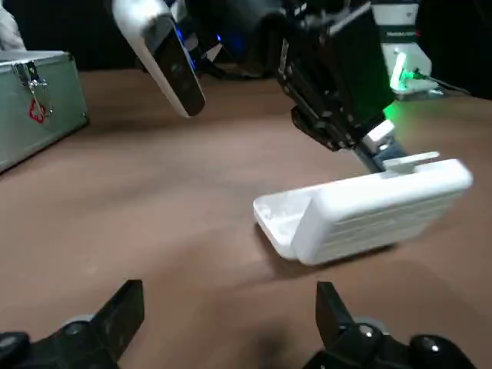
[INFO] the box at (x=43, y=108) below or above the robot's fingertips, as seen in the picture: above
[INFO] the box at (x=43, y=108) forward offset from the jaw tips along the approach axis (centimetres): 28.0
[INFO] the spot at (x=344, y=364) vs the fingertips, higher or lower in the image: lower
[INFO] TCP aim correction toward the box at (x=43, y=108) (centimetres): left 28.8, up 13.1
